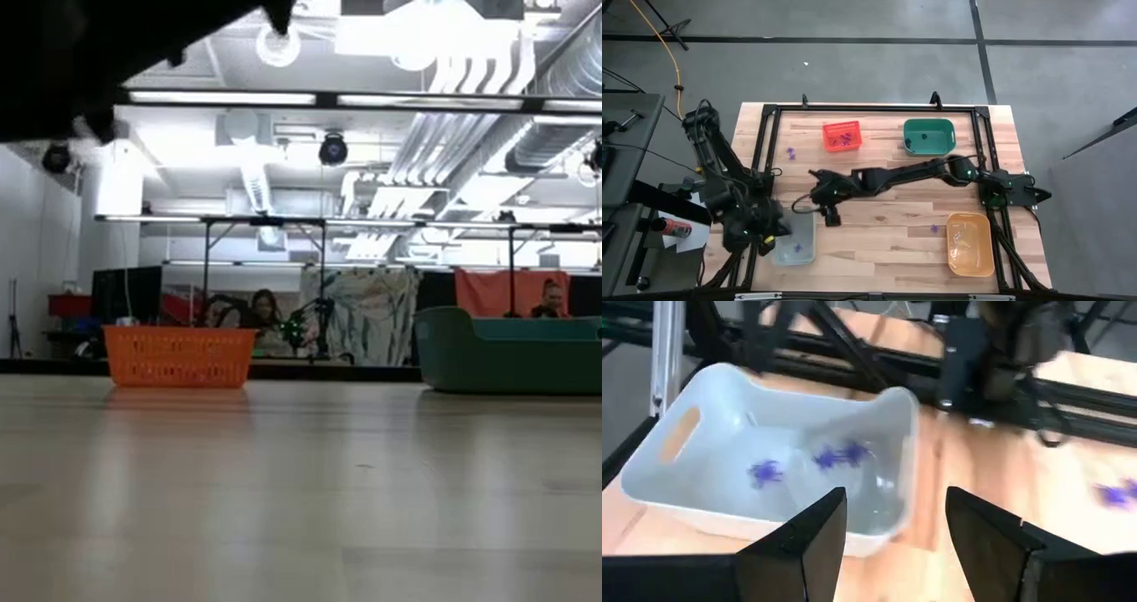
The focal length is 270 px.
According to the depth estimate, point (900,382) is thirteen inches from the camera.
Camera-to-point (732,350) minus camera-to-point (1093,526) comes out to three inches.
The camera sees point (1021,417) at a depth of twelve inches.
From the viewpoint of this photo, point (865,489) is eleven inches away.
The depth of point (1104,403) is fourteen inches.
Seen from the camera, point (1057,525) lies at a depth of ten inches.
